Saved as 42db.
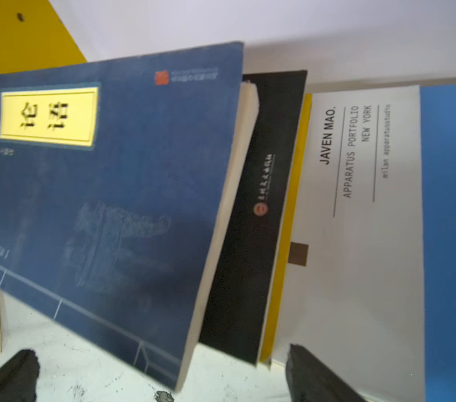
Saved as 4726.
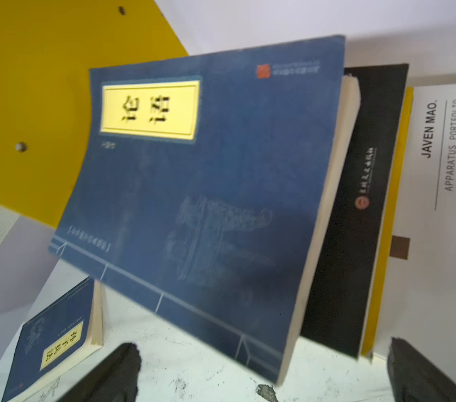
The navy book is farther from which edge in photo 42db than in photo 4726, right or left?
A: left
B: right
B

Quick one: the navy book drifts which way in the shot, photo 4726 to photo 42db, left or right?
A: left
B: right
A

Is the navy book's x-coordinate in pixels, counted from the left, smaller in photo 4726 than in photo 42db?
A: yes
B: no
B

